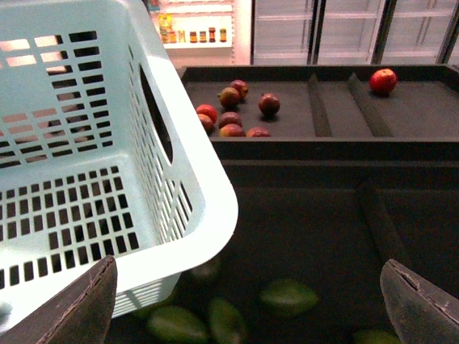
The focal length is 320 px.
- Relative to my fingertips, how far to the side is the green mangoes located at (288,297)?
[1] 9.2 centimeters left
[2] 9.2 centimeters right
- [2] 9.2 centimeters right
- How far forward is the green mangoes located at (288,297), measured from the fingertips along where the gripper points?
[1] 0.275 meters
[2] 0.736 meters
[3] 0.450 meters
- [1] 0.275 meters
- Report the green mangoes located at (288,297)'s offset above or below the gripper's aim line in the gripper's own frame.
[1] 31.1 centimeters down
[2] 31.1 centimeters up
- [1] 31.1 centimeters down
